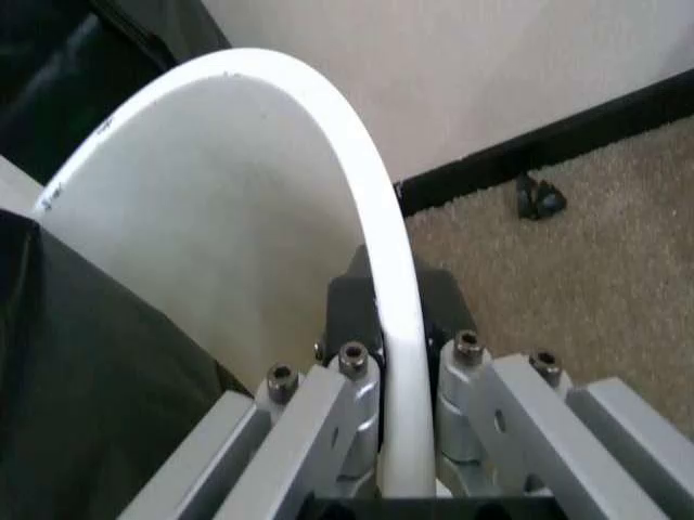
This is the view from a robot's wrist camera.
I'd like to know which is nearer the camera: the spot at pixel (318,91) or the spot at pixel (659,389).
(a) the spot at pixel (659,389) (b) the spot at pixel (318,91)
-> (b) the spot at pixel (318,91)
What distance separates the spot at pixel (596,176) from the camera?
(a) 827 millimeters (b) 219 millimeters (c) 425 millimeters
-> (c) 425 millimeters
What's the range from the camera to the spot at pixel (560,134)?
(a) 897 millimeters (b) 417 millimeters (c) 194 millimeters
-> (b) 417 millimeters
